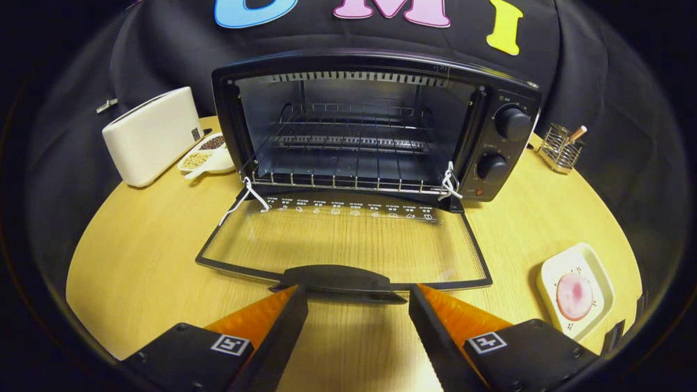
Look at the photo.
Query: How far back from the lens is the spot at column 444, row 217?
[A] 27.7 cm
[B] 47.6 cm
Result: A
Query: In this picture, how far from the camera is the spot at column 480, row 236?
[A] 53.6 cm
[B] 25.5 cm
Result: B
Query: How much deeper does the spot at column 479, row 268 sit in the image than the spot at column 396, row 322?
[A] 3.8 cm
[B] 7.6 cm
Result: A
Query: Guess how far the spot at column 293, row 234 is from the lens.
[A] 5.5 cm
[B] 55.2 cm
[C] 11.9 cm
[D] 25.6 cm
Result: D
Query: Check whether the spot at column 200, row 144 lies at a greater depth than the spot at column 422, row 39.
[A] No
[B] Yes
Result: A
